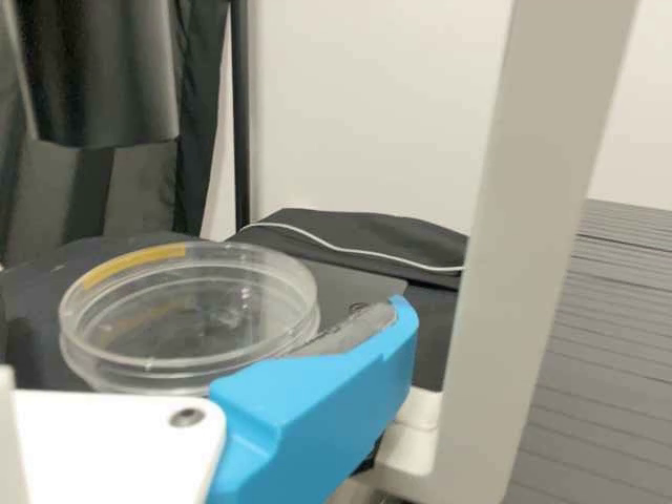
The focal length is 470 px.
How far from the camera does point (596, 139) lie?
0.312 feet

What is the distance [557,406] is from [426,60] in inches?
25.23

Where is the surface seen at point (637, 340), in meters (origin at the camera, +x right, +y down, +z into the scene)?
(0.166, 0.049, 0.262)

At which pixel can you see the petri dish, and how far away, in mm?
[194, 316], 191 mm

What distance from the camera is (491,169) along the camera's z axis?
104mm

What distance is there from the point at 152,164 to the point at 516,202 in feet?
3.045

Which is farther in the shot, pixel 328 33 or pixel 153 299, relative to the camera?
pixel 328 33

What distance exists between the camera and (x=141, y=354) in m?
0.165

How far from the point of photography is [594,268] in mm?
353

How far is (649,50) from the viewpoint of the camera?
62.8 centimetres

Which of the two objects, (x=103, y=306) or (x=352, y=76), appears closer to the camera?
(x=103, y=306)

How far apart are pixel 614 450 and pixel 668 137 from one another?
2.081 ft

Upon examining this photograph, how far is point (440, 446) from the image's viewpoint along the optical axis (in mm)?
135

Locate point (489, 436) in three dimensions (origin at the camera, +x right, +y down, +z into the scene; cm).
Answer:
(4.1, 5.0, 12.8)

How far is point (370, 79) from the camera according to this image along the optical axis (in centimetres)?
77.7

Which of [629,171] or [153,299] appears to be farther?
[629,171]

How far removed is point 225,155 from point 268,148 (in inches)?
4.09

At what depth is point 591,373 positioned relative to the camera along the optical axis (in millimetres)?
231
